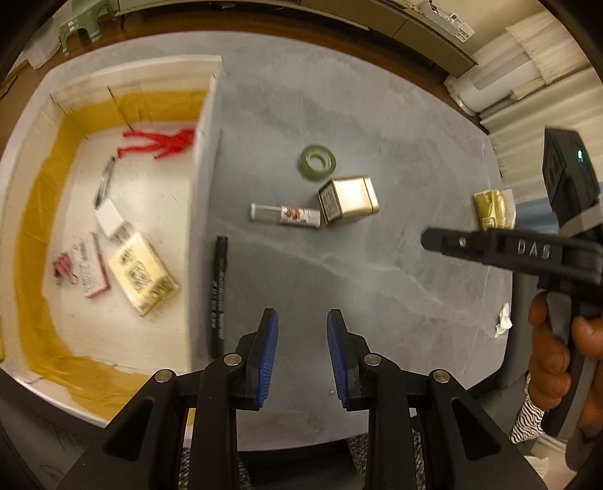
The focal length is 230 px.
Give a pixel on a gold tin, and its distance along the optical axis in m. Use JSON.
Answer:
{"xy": [348, 200], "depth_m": 0.236}

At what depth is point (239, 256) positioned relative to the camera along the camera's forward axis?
0.830 ft

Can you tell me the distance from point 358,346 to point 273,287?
7.16 inches

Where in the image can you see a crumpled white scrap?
[503,320]

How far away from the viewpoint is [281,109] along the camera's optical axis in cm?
28.3

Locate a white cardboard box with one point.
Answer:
(201,158)

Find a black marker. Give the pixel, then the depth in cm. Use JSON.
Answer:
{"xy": [218, 294], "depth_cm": 23.3}

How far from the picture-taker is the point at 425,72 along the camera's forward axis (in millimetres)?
1127

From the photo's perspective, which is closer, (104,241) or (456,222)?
(104,241)

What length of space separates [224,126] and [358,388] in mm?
307

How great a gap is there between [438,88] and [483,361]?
5.742 feet

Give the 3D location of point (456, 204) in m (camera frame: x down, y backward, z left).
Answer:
(-0.095, -0.365, -0.296)

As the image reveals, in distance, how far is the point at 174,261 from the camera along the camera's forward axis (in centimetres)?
23.0

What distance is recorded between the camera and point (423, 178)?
0.344 m

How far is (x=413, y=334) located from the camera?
30.6 centimetres

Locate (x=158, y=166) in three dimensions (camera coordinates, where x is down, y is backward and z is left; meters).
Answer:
(-0.108, -0.230, 0.176)

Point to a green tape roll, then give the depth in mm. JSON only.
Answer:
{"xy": [318, 161], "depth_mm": 290}

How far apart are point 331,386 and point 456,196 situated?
40.3 centimetres

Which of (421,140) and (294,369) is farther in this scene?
(421,140)

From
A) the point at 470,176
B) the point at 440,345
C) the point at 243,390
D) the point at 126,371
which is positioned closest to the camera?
the point at 243,390

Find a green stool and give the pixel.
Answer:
(81, 22)

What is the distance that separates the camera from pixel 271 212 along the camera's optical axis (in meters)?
0.266

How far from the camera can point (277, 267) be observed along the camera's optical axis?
0.263m
